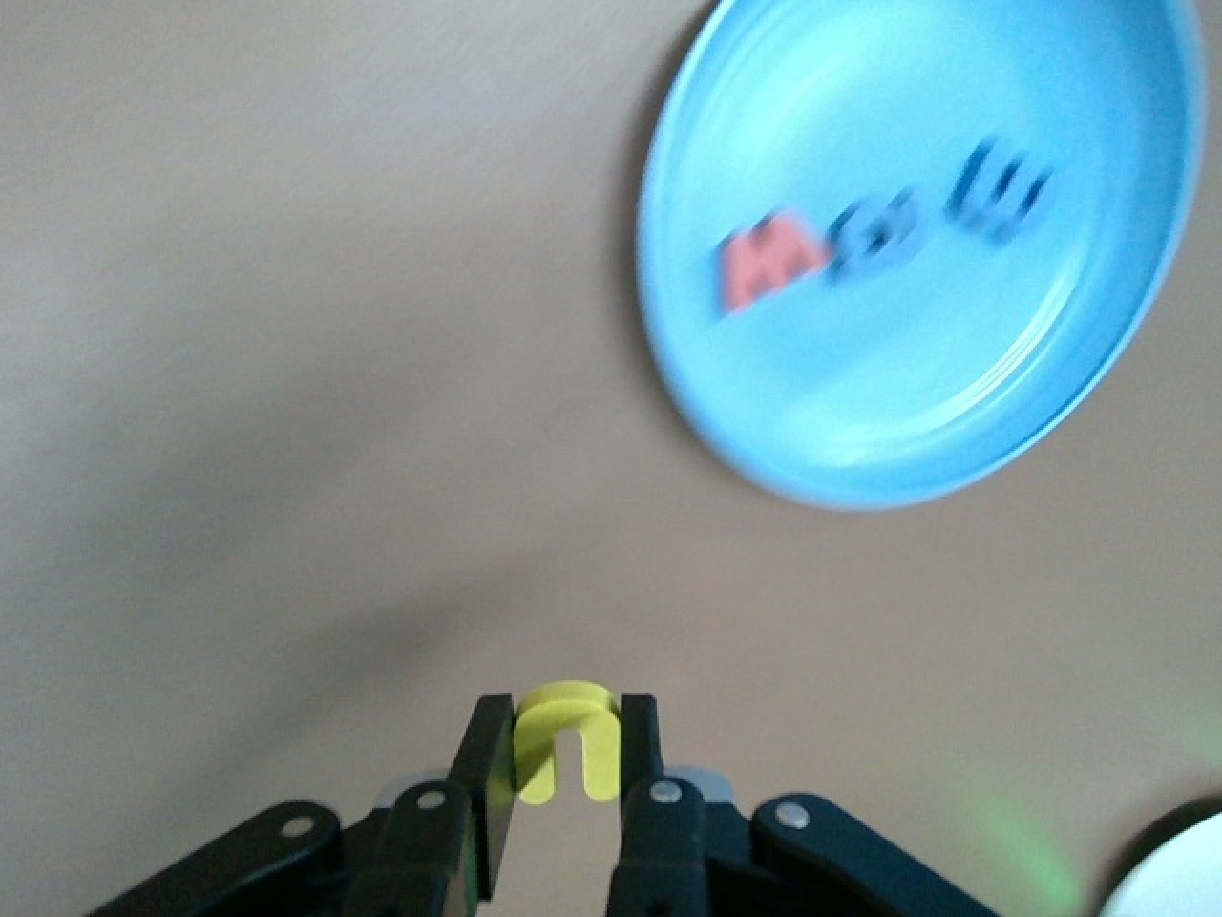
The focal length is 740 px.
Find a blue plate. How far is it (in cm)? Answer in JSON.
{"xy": [919, 247], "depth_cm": 25.1}
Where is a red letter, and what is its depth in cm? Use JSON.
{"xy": [768, 268], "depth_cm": 24.1}
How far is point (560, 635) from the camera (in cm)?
29.2
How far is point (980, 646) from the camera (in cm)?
35.2
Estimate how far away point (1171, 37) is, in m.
0.23
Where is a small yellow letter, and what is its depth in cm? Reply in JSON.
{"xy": [600, 744], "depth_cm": 14.7}
